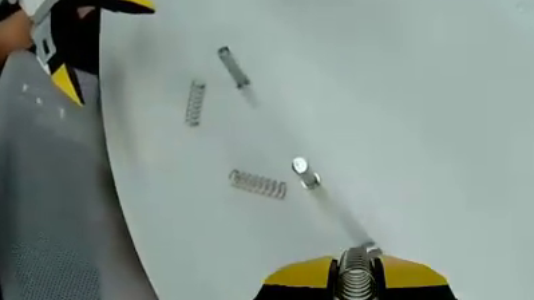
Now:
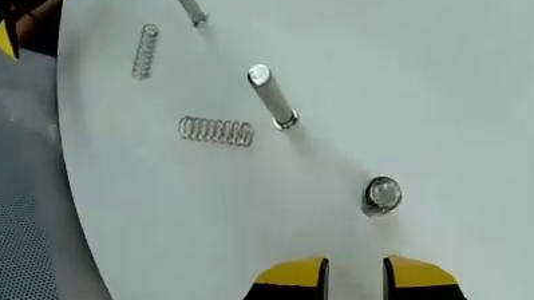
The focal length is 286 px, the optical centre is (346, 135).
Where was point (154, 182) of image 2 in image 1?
[205, 216]
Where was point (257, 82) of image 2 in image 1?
[300, 171]
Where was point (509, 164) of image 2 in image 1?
[473, 229]
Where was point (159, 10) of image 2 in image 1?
[204, 61]
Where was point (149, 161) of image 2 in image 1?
[200, 198]
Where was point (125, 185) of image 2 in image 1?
[177, 214]
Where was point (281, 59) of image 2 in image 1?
[312, 126]
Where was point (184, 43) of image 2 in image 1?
[228, 100]
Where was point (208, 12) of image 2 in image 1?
[250, 77]
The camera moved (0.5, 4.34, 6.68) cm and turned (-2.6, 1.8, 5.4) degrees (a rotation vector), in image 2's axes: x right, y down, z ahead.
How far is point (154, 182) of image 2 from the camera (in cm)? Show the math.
Same point in image 1: (205, 216)
Lens distortion: too large to triangulate
Depth by eye ≈ 16.8 cm
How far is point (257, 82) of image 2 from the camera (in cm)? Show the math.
Same point in image 1: (300, 171)
Lens distortion: small
Without the rotation = (300, 171) rotated by (2.6, -1.8, -5.4) degrees = (294, 163)
Shift in y = 163 - 82 = 81 px
Pixels from centre = 163 - 135 = 28 px
Depth = (focal length × move down - pixels from centre × move ahead) / shift = (286 × 4.34 - 28 × 6.68) / 81 = (1241.24 - 187.04) / 81 = 1054.2 / 81 = 13.0 cm
